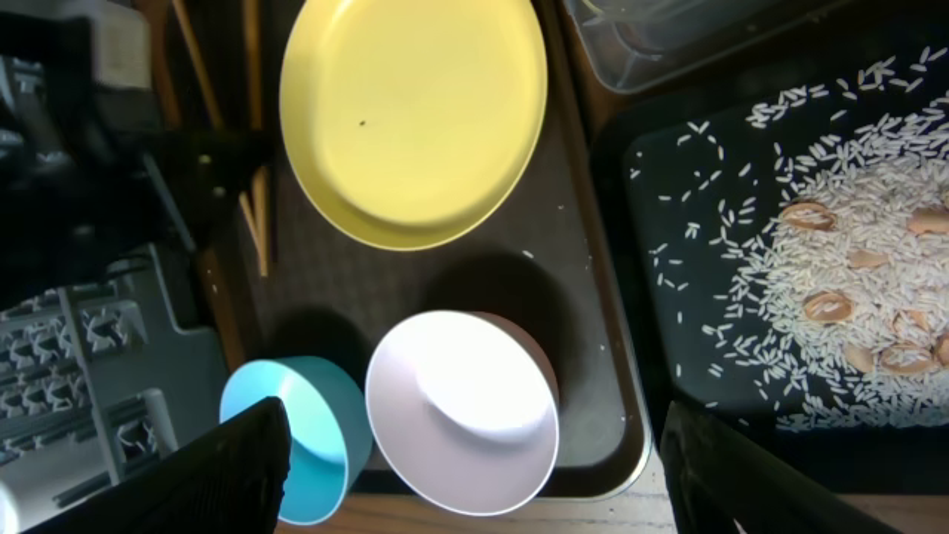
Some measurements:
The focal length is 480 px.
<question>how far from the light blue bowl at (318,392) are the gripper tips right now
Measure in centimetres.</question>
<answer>24.1 centimetres.</answer>
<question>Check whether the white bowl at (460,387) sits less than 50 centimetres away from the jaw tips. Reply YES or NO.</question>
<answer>YES.</answer>
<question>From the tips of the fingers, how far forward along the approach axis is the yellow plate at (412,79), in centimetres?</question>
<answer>24.9 centimetres.</answer>
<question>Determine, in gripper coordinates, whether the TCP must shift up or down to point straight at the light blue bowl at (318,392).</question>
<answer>Down.</answer>
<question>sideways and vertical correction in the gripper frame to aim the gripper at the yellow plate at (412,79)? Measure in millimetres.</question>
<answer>Left by 37 millimetres / up by 52 millimetres.</answer>
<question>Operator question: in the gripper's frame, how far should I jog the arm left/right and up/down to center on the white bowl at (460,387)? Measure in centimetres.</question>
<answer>Left by 0.7 centimetres / down by 13.2 centimetres.</answer>
